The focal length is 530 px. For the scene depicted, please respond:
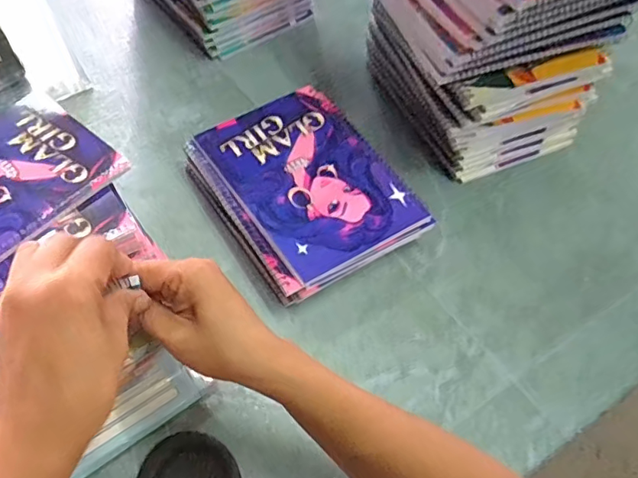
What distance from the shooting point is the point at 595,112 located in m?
0.71

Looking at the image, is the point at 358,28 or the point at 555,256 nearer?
the point at 555,256

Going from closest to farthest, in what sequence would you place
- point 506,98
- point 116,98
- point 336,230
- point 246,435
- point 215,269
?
point 215,269, point 246,435, point 336,230, point 506,98, point 116,98

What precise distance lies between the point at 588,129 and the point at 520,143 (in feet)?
0.33

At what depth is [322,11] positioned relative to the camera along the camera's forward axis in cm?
74.8

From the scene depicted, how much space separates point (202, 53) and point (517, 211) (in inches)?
16.25

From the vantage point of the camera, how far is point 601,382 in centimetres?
52.8

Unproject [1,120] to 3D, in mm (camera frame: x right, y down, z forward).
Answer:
(-312, -118, 492)

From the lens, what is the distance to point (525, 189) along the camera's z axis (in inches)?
25.32

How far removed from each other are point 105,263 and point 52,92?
0.46m

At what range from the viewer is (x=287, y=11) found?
2.347 feet

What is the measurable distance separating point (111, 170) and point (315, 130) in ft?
0.69

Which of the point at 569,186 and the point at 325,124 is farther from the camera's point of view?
the point at 569,186

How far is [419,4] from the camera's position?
0.53m

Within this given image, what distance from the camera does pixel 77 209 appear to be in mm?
449

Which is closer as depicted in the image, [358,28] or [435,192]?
[435,192]

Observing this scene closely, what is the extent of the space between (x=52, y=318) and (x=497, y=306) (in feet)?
1.45

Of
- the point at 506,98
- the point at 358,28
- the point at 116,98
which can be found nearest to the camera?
the point at 506,98

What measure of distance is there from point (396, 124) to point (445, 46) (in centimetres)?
14.4

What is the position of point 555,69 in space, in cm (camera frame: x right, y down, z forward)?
(21.2, -15.3, 56.7)

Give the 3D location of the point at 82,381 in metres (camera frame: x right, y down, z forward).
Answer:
(-0.105, 0.063, 0.217)

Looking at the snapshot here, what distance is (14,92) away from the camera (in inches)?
23.60

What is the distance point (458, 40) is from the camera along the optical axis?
19.92 inches
